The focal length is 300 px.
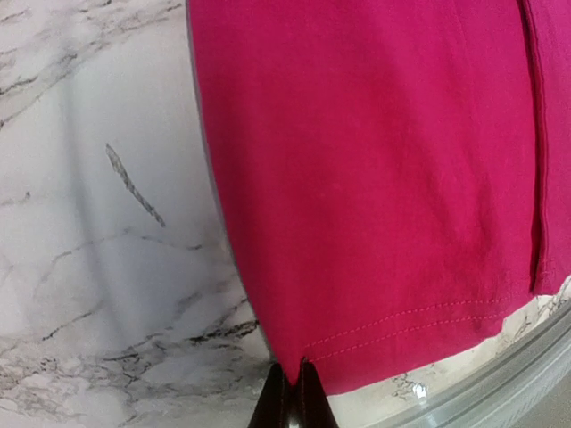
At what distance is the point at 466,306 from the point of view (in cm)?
11.1

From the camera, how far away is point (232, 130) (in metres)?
0.08

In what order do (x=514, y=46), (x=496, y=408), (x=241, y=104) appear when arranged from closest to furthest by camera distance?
1. (x=241, y=104)
2. (x=514, y=46)
3. (x=496, y=408)

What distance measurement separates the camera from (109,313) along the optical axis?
0.258 feet

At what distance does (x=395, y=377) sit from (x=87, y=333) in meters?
0.12

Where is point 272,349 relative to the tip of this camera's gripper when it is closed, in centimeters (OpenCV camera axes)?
(-0.7, -0.9, 0.2)

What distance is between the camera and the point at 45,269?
71 mm

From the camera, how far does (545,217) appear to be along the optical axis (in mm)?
119

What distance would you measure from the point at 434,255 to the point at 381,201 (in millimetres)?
33

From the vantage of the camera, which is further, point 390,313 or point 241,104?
point 390,313

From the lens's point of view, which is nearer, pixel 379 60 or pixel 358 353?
pixel 379 60

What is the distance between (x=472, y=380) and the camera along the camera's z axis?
135mm

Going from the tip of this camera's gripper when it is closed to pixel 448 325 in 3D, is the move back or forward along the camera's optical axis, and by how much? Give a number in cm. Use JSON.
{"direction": "forward", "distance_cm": 1.8}

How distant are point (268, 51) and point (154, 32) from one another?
34mm

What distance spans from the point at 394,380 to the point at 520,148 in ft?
0.39

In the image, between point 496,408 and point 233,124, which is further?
point 496,408

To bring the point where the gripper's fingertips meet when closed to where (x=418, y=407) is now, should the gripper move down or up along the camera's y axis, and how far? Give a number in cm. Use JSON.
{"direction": "down", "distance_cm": 4.5}

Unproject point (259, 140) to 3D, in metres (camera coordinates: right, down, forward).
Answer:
(-0.008, -0.021, 0.078)

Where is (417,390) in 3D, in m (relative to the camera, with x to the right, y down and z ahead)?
(0.061, 0.083, 0.121)

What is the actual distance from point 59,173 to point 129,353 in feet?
0.20

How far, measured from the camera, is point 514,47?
0.10 m

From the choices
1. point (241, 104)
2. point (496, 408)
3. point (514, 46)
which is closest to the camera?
point (241, 104)

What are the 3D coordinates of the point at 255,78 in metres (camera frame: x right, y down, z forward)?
(-0.010, -0.038, 0.074)

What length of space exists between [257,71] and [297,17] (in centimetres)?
2.2

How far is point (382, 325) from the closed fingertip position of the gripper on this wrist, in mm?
37

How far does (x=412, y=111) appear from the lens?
3.39 inches

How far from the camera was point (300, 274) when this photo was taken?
89 millimetres
